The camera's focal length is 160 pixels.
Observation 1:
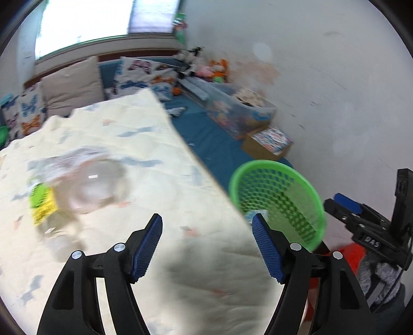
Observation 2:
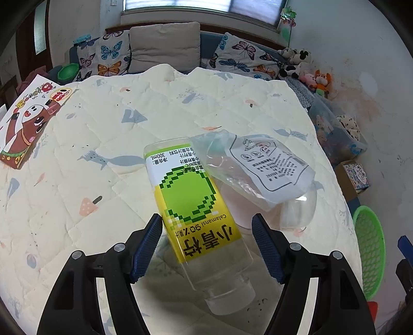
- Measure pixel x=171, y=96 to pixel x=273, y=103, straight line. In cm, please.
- They're about 23.7 centimeters apart.
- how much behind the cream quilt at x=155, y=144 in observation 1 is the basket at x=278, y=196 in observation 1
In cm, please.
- 15.0 centimeters, approximately.
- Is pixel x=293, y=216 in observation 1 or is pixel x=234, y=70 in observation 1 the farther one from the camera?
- Pixel x=234, y=70 in observation 1, by depth.
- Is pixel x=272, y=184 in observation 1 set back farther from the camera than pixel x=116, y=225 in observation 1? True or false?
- True.
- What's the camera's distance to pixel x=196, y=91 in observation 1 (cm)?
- 121.3 centimeters from the camera.
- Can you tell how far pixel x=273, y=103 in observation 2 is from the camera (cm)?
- 33.0 centimeters.
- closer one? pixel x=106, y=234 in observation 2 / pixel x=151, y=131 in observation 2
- Pixel x=106, y=234 in observation 2 is the nearer one.
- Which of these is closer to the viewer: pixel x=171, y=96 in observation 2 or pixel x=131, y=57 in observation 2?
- Pretty sure it's pixel x=171, y=96 in observation 2.
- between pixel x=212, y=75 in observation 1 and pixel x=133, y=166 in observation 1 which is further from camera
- It's pixel x=212, y=75 in observation 1.
